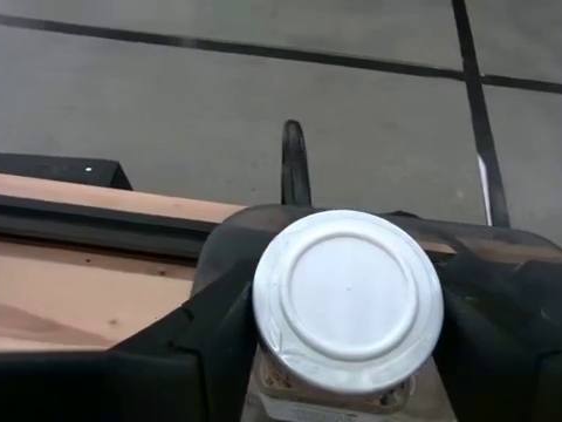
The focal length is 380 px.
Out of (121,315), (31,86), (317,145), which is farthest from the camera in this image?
(31,86)

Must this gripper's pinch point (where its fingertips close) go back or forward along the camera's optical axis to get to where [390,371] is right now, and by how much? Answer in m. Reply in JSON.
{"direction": "back", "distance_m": 0.029}

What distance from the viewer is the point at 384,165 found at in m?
1.42

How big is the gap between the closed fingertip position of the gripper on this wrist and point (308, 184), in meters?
0.10

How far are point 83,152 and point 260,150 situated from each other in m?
0.64

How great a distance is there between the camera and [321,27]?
1.92 meters

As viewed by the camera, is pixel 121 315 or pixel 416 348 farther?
pixel 121 315

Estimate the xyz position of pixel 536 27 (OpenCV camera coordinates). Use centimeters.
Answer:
(143.8, -103.1, 203.5)

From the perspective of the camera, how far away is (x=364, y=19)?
6.525 ft

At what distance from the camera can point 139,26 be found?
1.88 meters

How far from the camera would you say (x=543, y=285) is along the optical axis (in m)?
0.13

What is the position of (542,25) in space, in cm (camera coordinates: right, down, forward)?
(148.6, -105.5, 205.3)

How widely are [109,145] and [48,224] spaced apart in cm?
133.8

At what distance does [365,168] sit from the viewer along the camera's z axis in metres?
1.41

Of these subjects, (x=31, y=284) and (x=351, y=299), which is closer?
(x=351, y=299)

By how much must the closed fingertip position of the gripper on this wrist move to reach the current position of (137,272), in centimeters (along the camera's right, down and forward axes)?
(-9.9, 1.6, 11.2)

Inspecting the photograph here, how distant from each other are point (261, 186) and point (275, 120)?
34.4 cm

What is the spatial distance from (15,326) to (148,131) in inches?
54.31

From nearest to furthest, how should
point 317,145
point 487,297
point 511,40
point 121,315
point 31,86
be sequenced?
point 487,297, point 121,315, point 317,145, point 31,86, point 511,40

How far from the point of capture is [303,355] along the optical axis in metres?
0.08

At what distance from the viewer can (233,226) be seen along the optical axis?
0.445 feet

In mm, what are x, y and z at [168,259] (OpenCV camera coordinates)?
(-65, 28, 225)

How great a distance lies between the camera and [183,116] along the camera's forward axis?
5.032 ft

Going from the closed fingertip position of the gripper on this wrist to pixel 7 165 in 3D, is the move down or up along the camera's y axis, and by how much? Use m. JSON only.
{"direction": "up", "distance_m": 0.099}

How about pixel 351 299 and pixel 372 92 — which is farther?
pixel 372 92

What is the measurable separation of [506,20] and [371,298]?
258.1 cm

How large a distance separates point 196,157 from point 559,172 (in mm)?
1425
